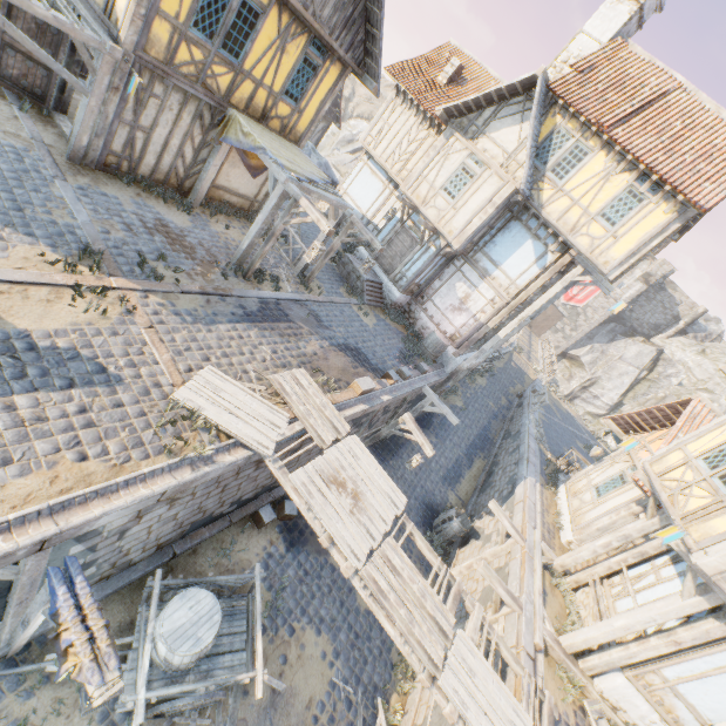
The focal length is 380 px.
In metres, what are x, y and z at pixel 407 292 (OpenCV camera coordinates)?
(2.04, -3.21, 17.10)

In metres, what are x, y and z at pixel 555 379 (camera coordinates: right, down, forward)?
(23.58, 2.01, 45.83)

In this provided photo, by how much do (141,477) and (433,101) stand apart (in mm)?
18477

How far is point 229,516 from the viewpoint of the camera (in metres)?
9.12

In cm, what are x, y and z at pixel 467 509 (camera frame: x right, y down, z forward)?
(453, 636, 1630)

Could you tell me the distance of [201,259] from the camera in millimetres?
10170

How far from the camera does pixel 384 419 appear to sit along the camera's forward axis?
1457 centimetres

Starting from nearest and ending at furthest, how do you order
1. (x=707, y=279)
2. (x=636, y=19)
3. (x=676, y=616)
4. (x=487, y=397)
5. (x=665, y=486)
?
(x=676, y=616)
(x=665, y=486)
(x=636, y=19)
(x=487, y=397)
(x=707, y=279)

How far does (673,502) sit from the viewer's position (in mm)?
8384

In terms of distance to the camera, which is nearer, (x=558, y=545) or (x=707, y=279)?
(x=558, y=545)

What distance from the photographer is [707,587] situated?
754 cm

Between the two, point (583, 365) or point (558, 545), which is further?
point (583, 365)

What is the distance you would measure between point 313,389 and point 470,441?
43.2 ft

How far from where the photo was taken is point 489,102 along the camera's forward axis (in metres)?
14.2

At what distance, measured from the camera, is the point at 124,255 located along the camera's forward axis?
836cm

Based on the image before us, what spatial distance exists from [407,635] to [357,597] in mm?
4500

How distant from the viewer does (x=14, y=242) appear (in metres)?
6.74

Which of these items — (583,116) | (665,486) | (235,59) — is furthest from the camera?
(583,116)

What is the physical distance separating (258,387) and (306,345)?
279cm

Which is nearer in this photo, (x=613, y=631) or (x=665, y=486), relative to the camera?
(x=613, y=631)

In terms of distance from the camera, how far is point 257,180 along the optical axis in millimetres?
13035

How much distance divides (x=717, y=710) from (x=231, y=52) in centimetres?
1862

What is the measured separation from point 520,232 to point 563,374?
3673 cm
